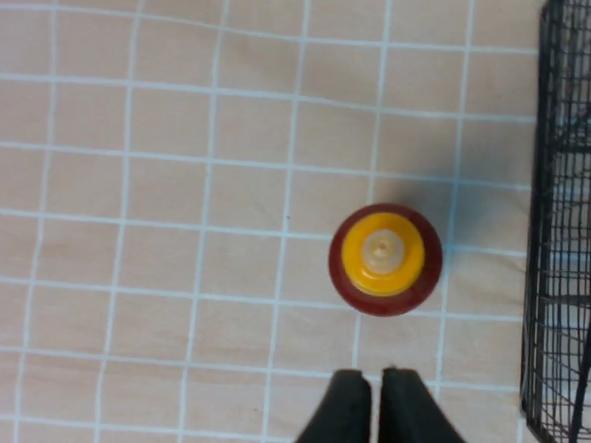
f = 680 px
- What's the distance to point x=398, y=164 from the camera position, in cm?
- about 39.6cm
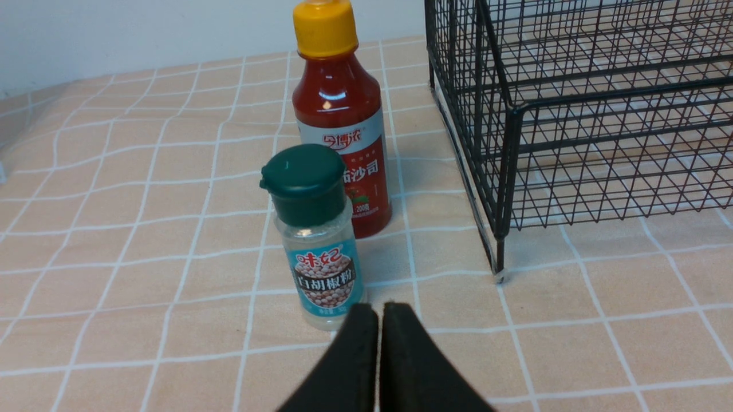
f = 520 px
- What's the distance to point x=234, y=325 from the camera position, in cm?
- about 29.6cm
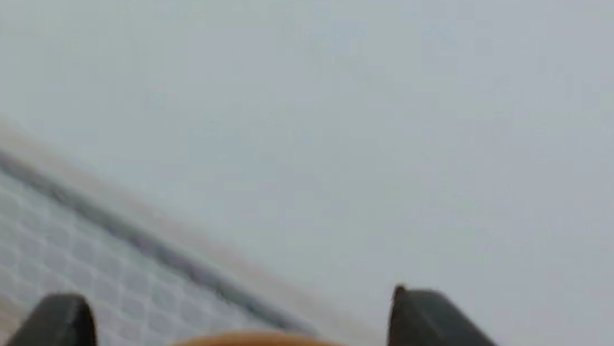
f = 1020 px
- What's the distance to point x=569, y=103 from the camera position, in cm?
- about 40.4cm
